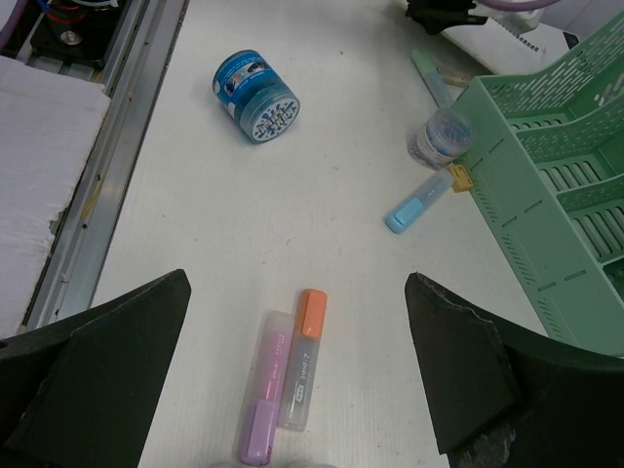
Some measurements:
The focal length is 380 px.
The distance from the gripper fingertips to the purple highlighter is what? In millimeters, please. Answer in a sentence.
Measured from the fingertips, the purple highlighter is 184 millimeters away.
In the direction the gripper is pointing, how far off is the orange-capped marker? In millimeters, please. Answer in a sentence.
The axial distance from the jaws to the orange-capped marker is 45 millimeters.
